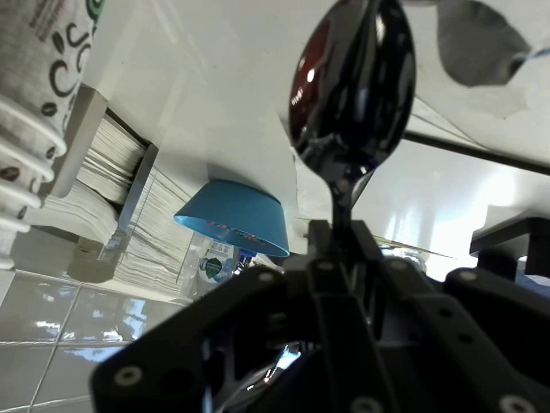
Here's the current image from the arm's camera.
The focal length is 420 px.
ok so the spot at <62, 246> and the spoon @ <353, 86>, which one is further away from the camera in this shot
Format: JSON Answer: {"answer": "spot at <62, 246>"}
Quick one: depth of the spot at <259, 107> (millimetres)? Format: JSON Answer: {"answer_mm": 337}
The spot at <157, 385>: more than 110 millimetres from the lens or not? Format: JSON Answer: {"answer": false}
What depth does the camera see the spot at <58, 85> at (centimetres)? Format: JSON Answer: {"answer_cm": 15.5}
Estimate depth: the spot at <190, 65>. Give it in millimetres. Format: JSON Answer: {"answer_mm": 308}
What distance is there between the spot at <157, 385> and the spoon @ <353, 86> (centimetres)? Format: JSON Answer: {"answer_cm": 10.8}
